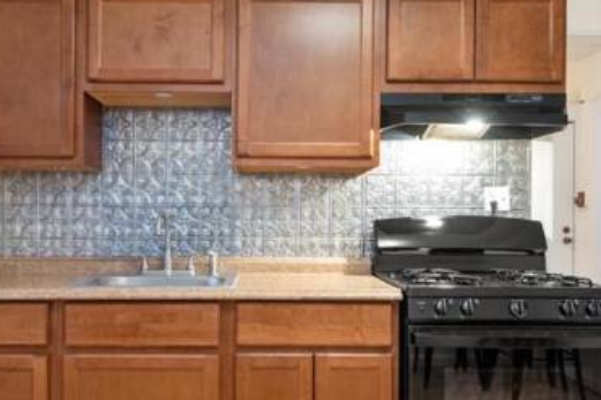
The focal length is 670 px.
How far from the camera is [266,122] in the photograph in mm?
2630

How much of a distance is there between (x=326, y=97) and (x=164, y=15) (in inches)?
27.9

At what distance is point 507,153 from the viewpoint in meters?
3.09

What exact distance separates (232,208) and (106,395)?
1.04m

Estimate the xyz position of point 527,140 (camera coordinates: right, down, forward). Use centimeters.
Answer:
(101, -26, 307)

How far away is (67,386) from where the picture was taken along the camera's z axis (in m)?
2.23

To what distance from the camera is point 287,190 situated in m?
3.00

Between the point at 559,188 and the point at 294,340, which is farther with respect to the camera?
the point at 559,188

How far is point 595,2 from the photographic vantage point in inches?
122

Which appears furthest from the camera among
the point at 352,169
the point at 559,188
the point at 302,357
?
the point at 559,188

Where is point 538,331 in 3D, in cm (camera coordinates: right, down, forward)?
(79, 44, 227)

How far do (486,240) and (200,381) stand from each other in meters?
1.43

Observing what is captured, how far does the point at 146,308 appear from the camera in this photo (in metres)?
2.26

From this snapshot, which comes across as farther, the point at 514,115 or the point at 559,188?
the point at 559,188

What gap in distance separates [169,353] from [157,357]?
4cm

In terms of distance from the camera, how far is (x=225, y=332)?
228 cm

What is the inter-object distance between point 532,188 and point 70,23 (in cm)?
211

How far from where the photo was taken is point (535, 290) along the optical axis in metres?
2.28

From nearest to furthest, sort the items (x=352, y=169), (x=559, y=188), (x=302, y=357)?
(x=302, y=357) → (x=352, y=169) → (x=559, y=188)

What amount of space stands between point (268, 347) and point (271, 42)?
46.4 inches

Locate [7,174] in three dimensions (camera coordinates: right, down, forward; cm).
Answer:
(-131, -11, 290)

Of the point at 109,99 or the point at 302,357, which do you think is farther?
the point at 109,99

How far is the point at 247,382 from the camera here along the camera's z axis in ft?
7.47
